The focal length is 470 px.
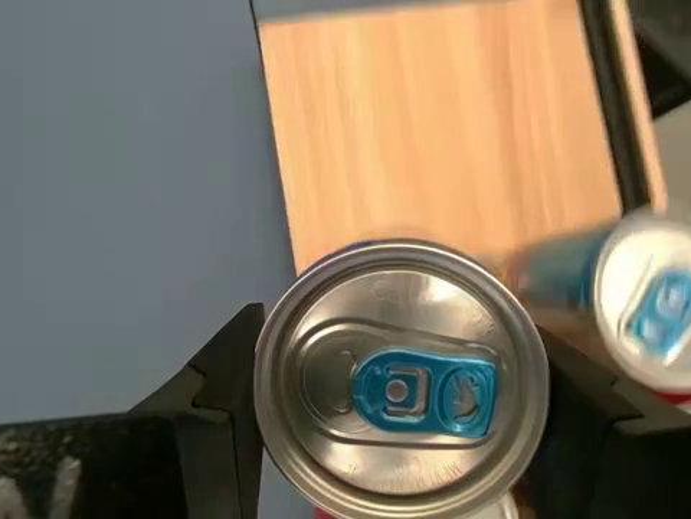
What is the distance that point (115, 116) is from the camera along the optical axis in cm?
34.8

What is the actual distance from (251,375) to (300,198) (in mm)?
214

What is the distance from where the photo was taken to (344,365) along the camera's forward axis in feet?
0.303

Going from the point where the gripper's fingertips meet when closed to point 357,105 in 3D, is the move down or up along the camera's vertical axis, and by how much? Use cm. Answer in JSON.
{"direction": "up", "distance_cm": 11.6}

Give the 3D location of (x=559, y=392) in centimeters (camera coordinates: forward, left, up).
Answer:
(7.7, -3.6, -2.2)

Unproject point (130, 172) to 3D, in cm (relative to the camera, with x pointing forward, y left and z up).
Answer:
(34.1, 15.7, 6.3)

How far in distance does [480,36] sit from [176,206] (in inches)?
9.41

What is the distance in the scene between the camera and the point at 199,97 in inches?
14.02

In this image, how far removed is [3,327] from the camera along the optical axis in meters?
0.313

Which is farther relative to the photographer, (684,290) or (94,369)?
(94,369)

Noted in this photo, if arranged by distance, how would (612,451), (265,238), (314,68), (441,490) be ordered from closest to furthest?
(612,451) < (441,490) < (314,68) < (265,238)

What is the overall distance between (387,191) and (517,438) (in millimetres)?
214

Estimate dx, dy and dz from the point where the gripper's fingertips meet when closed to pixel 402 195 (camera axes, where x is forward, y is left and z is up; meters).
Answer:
(0.178, -0.024, 0.058)

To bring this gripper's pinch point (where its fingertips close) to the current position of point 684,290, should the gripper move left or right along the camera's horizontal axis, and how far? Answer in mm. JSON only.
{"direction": "right", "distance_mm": 102}

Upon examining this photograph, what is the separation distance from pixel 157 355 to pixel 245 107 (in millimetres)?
192

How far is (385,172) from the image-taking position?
28.9cm

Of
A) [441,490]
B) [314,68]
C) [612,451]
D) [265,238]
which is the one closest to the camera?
[612,451]

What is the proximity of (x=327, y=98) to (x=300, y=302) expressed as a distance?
23.1cm

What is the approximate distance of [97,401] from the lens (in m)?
0.309

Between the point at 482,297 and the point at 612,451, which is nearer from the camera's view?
the point at 612,451

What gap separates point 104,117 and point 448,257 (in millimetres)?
340

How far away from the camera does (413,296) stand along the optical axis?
94 mm

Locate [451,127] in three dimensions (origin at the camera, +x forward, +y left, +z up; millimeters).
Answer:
(296, -67, 83)

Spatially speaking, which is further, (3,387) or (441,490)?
(3,387)

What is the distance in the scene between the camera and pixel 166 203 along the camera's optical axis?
339mm

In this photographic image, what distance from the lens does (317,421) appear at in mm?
91

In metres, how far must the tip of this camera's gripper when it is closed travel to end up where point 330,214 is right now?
0.182
